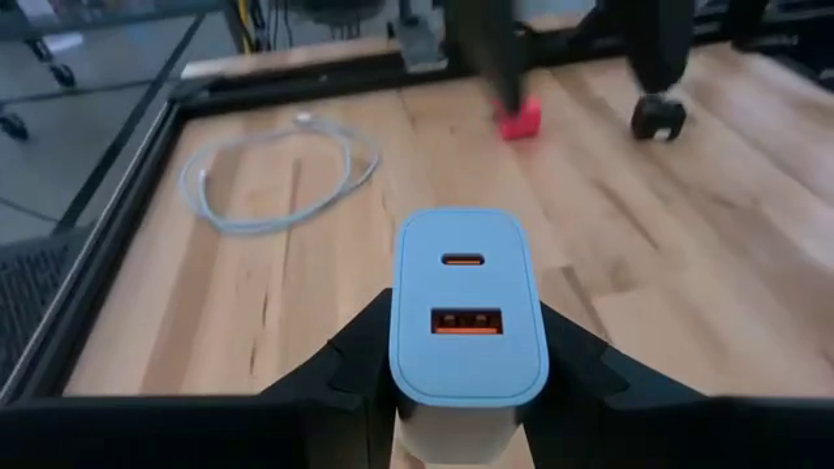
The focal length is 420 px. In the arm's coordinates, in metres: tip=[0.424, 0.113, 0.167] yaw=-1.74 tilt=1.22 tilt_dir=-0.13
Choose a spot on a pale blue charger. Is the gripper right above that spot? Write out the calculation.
Pale blue charger: pixel (465, 306)
Going straight down, the gripper lands at: (459, 312)
Offset right in the picture ≈ 0.001 m
Offset up in the picture ≈ -0.019 m
Picture right, in the arm's axes = (cos(yaw), sin(yaw)) = (cos(-1.74), sin(-1.74)) = (-0.168, -0.986)
Picture up, in the arm's axes = (-sin(yaw), cos(yaw)) = (0.986, -0.168)
Move = offset right · picture right + offset up · picture up = 0.001 · (-0.168, -0.986) + (-0.019) · (0.986, -0.168) = (-0.019, 0.002) m
Goal = tip + move = (0.424, 0.113) + (-0.019, 0.002) = (0.405, 0.115) m
Length of the move = √((-0.019)² + 0.002²) = 0.019 m
Lined up (within 0.02 m)? 0.019 < 0.02, so yes
